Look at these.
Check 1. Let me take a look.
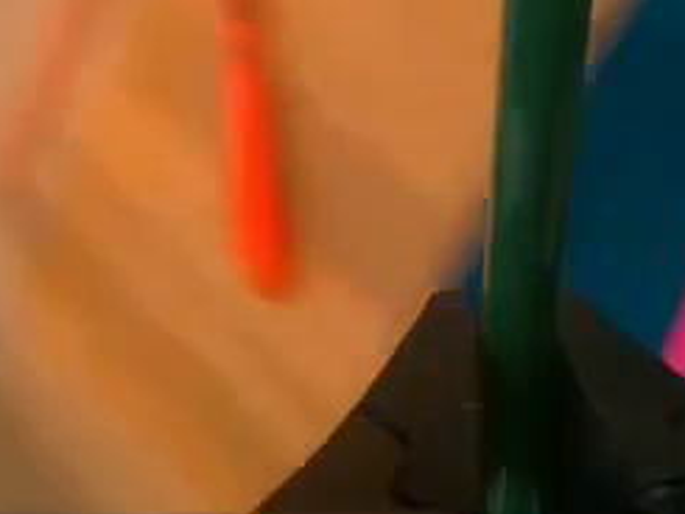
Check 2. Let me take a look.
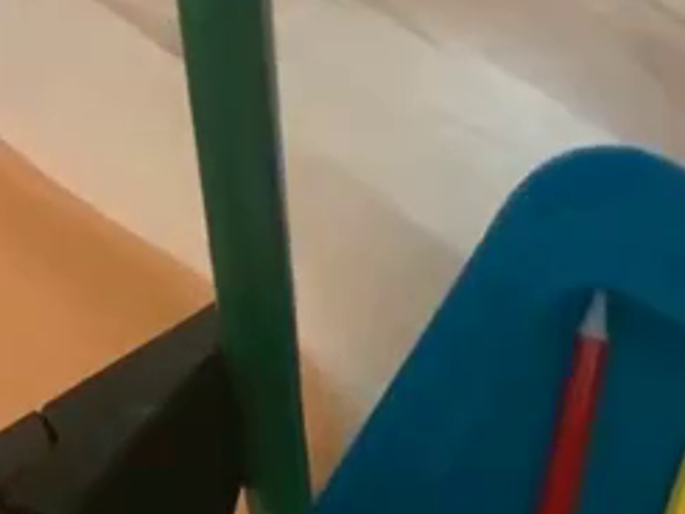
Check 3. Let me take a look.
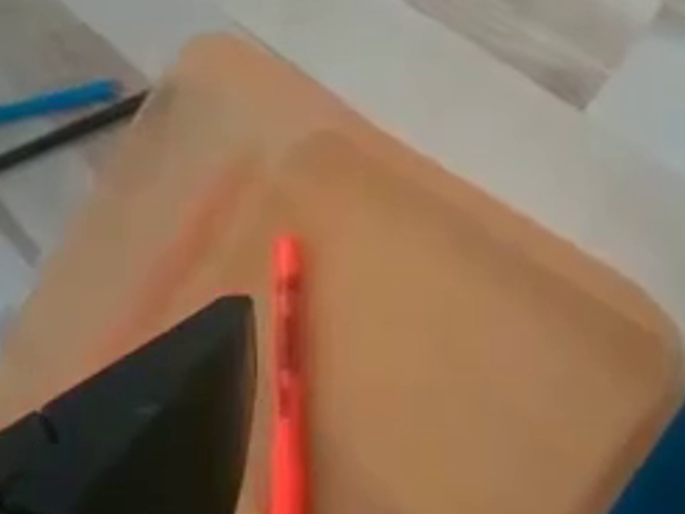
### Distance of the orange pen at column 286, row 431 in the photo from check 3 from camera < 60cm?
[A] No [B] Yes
B

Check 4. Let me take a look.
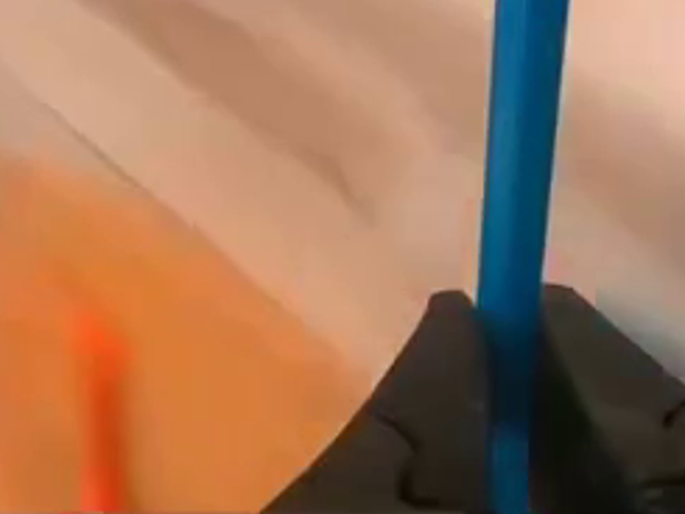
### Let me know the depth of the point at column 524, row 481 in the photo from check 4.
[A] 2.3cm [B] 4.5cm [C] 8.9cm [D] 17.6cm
C

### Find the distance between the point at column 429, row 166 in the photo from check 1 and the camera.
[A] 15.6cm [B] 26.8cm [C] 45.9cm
B

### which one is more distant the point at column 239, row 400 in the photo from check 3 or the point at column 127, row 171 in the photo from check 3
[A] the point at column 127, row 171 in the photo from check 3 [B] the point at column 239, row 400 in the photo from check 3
A

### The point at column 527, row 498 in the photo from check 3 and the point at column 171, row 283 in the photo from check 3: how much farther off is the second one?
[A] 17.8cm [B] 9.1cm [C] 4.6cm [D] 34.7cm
B

